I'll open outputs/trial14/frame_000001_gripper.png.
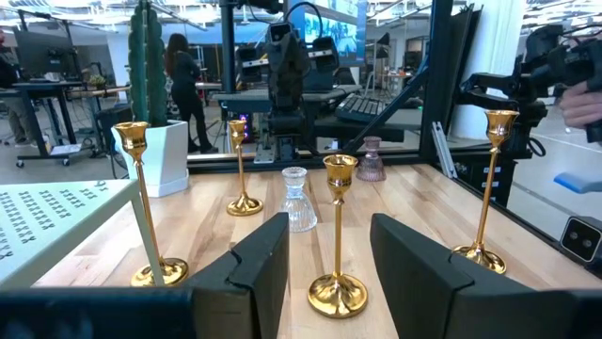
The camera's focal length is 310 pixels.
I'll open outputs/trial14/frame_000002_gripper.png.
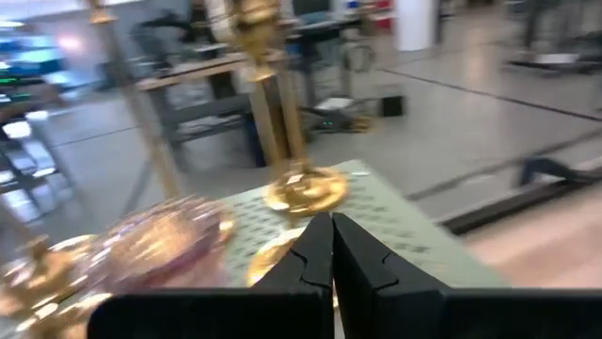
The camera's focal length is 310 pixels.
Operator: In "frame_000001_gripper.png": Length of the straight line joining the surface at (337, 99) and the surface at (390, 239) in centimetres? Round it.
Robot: Around 97 cm.
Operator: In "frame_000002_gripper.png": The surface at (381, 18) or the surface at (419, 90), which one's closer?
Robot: The surface at (419, 90).
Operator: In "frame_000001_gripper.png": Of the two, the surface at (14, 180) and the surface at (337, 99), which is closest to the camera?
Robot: The surface at (337, 99).
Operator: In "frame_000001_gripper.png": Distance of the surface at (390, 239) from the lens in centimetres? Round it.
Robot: Around 9 cm.
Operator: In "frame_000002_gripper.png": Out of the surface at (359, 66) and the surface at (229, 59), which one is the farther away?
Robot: The surface at (359, 66).
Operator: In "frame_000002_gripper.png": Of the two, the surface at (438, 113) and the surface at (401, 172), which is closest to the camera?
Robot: The surface at (401, 172).
